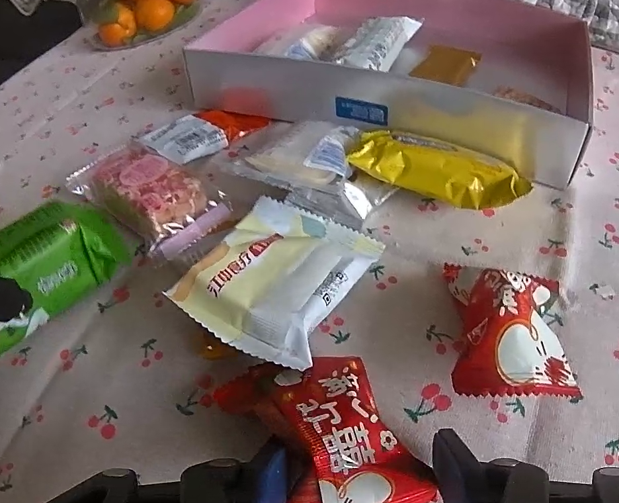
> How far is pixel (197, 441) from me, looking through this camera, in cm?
16.7 cm
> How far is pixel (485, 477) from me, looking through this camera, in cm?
8.8 cm
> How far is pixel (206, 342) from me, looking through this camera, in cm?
19.5 cm
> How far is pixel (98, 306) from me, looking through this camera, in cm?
22.1 cm
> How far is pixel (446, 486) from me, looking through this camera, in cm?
10.1 cm
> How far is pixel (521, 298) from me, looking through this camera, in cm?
16.0 cm
